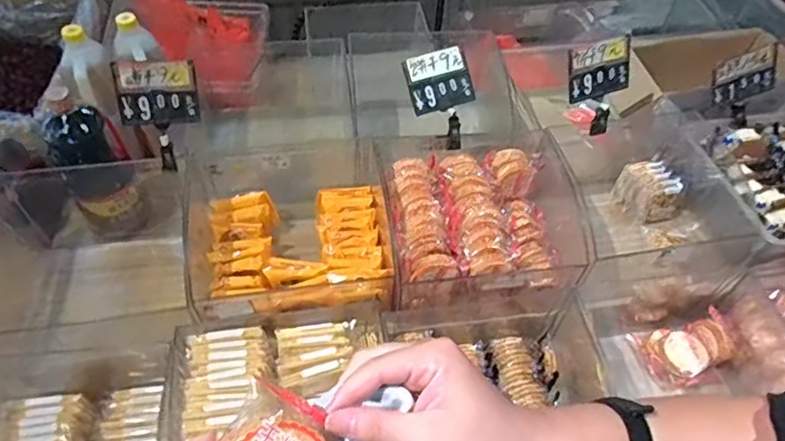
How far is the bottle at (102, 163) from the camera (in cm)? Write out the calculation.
Opposite edges: (55, 89), (132, 235)
Real span ≈ 27.9 cm
Apparent span = √((132 - 55)² + (235 - 89)²) = 165 px
Focal length ≈ 550 px
Distance = focal length × real span / apparent span = 550 × 27.9 / 165 = 93.0 cm
